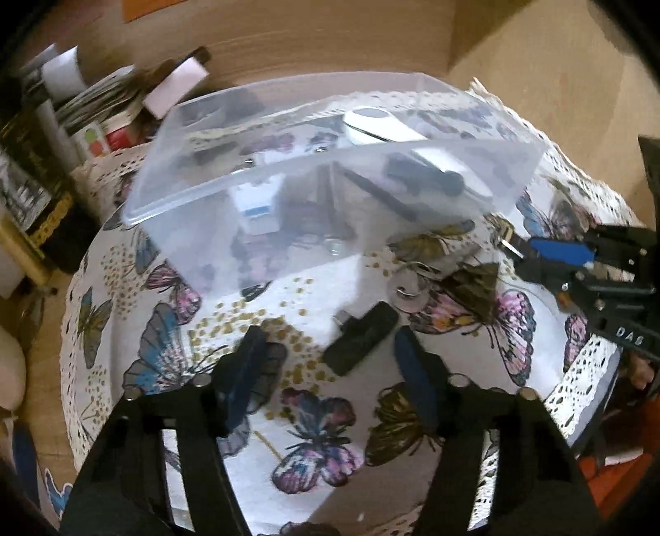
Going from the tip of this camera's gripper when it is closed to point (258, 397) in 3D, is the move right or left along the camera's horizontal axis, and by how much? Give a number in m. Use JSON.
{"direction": "left", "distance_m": 0.034}

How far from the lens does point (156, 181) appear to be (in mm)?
100

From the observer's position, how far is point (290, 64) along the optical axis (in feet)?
0.89

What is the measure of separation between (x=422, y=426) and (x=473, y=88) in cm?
48.8

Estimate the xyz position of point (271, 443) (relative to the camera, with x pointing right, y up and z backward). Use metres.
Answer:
(-0.027, -0.081, -0.093)

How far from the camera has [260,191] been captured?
8.9 cm

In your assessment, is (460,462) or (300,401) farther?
(300,401)

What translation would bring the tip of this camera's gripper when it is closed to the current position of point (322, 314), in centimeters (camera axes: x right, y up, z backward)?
(-0.4, 1.0, -0.1)

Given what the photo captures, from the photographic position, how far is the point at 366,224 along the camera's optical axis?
13.1 cm

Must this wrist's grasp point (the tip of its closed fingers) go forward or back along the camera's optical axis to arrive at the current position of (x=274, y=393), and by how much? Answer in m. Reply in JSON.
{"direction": "back", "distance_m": 0.022}

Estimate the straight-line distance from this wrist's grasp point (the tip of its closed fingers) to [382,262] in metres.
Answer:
0.05

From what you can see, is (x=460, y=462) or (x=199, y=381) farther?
(x=199, y=381)

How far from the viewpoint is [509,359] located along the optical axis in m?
0.11

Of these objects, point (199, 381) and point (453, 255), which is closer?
point (199, 381)

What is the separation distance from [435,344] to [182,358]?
0.14m

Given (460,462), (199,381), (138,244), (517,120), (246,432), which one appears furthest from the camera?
(517,120)

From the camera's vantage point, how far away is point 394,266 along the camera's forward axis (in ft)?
0.49

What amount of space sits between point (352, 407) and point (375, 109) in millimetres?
243

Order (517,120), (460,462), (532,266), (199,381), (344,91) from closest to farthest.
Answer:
(460,462)
(199,381)
(532,266)
(344,91)
(517,120)

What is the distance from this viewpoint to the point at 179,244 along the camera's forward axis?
94mm

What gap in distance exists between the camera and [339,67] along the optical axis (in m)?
0.30

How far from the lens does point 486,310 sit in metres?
0.13

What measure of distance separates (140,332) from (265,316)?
82 millimetres

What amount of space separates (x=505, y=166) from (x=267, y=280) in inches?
6.73

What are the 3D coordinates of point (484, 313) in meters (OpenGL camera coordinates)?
(0.093, -0.028, -0.131)

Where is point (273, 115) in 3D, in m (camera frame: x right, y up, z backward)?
(-0.061, 0.163, -0.234)

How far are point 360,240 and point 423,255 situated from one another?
44mm
